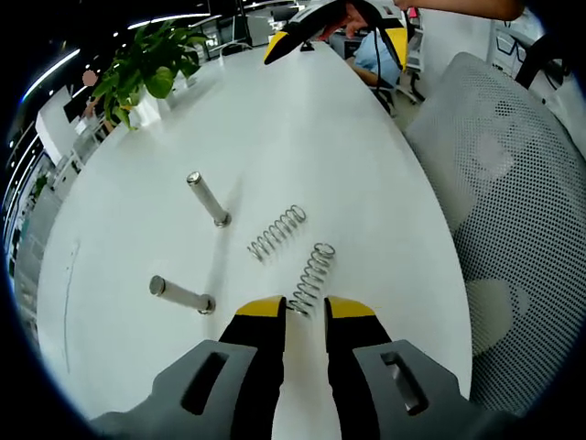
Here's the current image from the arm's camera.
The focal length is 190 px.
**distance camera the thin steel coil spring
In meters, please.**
~0.135 meters

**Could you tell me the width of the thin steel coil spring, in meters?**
~0.018 meters

